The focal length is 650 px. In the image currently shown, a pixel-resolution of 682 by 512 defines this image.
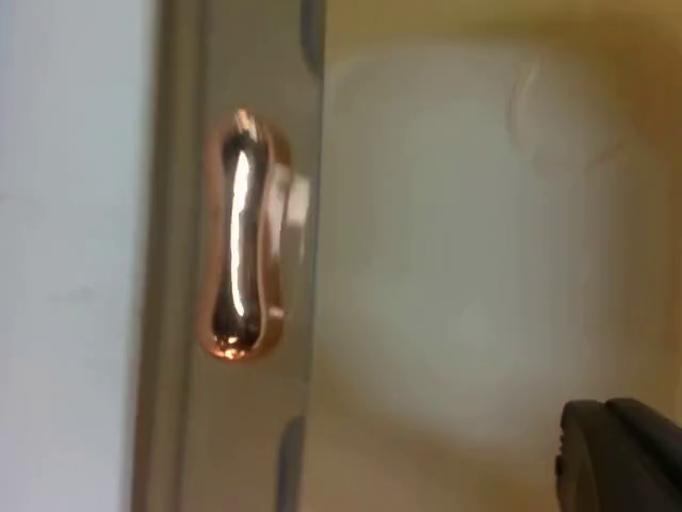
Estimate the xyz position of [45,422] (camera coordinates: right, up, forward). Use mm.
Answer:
(-213, -110, 469)

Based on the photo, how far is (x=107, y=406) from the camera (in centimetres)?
45.5

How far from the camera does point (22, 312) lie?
0.44m

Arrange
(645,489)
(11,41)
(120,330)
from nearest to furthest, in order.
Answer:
(645,489) → (11,41) → (120,330)

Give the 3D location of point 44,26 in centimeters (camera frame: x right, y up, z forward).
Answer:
(-18.5, 14.9, 40.5)

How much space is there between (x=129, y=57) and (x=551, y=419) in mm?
365

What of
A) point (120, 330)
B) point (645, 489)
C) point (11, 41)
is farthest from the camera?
point (120, 330)

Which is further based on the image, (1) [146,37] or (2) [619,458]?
(1) [146,37]

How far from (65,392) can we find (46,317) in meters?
0.06

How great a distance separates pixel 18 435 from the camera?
0.46 metres

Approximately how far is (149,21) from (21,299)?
0.21 meters

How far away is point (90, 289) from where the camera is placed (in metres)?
0.46

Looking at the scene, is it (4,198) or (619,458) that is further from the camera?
(4,198)

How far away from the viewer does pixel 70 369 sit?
18.29 inches

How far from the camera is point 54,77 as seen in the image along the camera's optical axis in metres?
0.42

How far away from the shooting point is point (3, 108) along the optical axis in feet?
1.30

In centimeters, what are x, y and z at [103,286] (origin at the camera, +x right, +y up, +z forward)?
(-16.6, -1.3, 45.4)

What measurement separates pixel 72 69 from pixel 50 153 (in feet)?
0.18

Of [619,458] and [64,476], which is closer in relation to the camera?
[619,458]

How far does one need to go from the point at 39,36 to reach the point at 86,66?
0.04 m

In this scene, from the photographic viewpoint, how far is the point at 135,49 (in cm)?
46.4

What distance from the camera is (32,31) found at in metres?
0.40

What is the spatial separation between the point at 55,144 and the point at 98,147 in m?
0.03
